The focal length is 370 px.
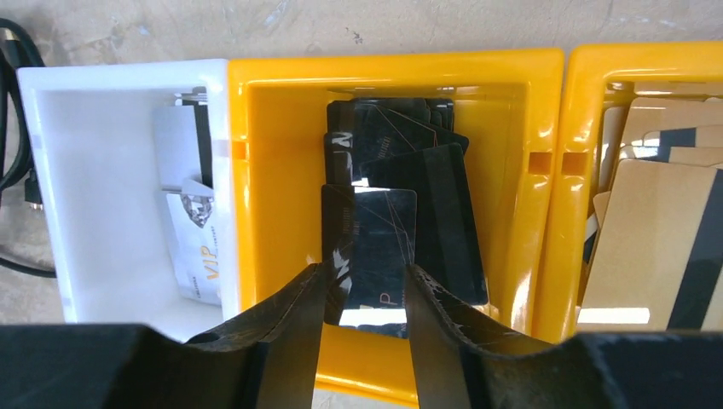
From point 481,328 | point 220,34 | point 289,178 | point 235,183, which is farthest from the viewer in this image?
point 220,34

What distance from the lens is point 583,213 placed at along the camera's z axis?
0.381 feet

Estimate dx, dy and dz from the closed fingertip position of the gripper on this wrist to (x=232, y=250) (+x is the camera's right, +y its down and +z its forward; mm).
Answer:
(-55, -9, 5)

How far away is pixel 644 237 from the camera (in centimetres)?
16.5

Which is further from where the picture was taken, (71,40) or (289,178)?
(71,40)

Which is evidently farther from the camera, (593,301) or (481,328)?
(593,301)

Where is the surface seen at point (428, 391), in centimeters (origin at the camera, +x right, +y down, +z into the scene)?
(1.4, 4.1, 8.4)

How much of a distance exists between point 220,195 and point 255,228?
0.77 inches

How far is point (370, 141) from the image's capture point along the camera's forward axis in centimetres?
18.9

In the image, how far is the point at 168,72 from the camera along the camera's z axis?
0.149 m

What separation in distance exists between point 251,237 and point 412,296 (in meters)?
0.072

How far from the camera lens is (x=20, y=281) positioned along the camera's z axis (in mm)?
338

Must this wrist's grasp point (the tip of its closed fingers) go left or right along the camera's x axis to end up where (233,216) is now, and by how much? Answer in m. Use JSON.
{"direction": "left", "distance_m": 0.053}

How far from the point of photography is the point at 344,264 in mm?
208

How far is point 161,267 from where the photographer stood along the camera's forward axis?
0.250 m

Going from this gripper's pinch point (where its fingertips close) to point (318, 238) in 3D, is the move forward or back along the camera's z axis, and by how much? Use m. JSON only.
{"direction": "forward", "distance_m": 0.056}

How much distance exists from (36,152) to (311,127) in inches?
5.34

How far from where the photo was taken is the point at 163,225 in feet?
0.799

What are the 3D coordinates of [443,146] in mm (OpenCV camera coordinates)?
(36, -31, 178)

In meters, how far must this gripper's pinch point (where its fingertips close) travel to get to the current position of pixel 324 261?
0.067

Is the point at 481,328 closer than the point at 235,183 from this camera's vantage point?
Yes

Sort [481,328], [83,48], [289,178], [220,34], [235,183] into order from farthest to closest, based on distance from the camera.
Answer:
[83,48] → [220,34] → [289,178] → [235,183] → [481,328]

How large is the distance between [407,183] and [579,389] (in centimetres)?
15.9

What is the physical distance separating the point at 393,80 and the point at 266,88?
0.054 m

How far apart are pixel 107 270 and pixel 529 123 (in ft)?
0.763

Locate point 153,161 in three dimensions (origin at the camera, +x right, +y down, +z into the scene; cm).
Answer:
(-13.6, -3.1, 23.2)

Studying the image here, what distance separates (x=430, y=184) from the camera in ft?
0.606
